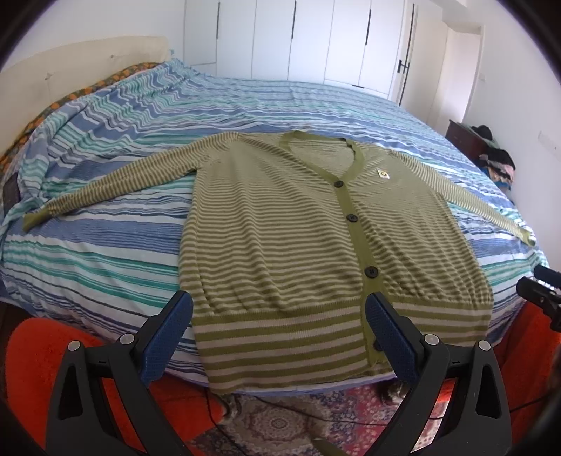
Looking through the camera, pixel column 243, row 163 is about 37.2 cm away.
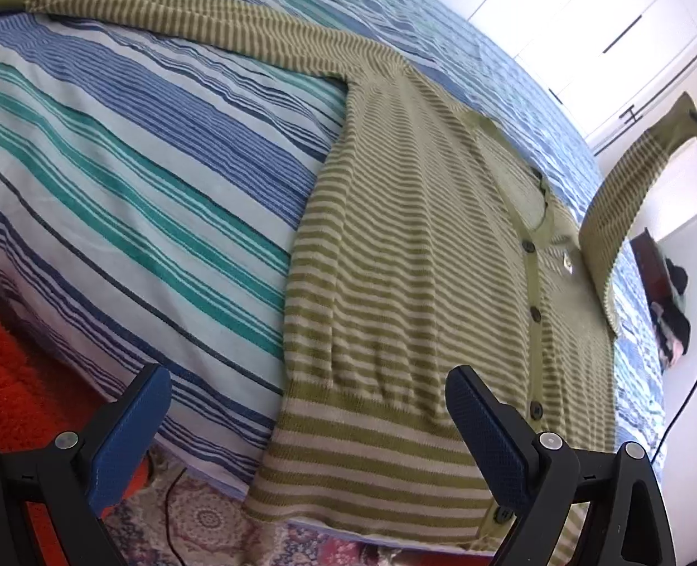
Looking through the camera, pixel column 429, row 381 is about 17.2 cm away.
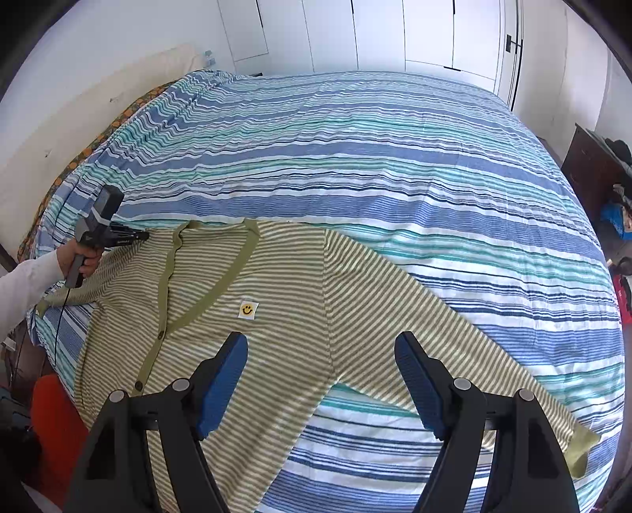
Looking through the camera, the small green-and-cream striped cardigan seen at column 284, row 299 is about 30.9 cm away.
